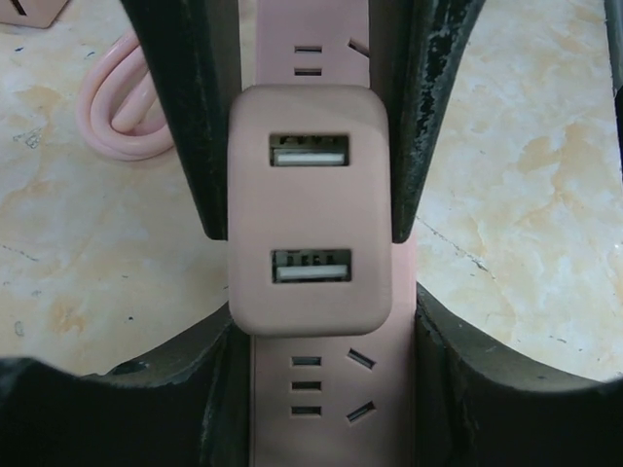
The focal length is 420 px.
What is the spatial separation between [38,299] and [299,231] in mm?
134

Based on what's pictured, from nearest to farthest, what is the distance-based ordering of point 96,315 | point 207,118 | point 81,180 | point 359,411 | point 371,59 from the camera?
point 207,118 → point 371,59 → point 359,411 → point 96,315 → point 81,180

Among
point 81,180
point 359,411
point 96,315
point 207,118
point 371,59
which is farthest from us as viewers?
point 81,180

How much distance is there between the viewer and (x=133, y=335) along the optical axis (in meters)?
0.150

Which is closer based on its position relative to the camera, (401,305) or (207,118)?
(207,118)

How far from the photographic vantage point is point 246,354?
102 millimetres

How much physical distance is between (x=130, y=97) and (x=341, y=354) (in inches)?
6.33

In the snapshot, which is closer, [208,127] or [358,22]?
[208,127]

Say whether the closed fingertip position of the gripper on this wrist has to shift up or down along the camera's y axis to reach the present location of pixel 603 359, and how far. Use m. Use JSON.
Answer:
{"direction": "down", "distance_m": 0.028}

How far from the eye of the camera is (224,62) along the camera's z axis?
0.064 metres

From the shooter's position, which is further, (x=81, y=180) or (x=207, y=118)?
(x=81, y=180)

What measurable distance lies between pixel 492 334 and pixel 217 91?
0.450 ft

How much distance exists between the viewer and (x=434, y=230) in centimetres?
17.6

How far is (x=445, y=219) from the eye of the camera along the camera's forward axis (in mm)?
179

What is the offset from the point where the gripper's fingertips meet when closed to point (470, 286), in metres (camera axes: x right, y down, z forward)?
(0.055, 0.002, 0.015)

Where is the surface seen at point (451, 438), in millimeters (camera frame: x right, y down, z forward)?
(26, 39, 77)

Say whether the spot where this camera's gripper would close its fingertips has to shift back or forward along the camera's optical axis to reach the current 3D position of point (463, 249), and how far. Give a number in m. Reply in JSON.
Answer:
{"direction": "forward", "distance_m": 0.023}

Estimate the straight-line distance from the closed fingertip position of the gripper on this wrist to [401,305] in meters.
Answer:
0.039

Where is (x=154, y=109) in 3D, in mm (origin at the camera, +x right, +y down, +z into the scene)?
(-73, -58, 200)

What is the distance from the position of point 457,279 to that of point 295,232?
0.390ft

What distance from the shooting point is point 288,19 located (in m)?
0.113

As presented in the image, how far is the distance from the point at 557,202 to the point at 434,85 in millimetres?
159

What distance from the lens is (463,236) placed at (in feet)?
0.574

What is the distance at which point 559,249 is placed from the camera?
0.174 metres

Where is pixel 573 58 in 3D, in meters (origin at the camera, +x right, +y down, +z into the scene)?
(0.155, -0.103, 0.238)

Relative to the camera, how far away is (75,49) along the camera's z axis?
219 mm

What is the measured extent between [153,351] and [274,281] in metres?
0.038
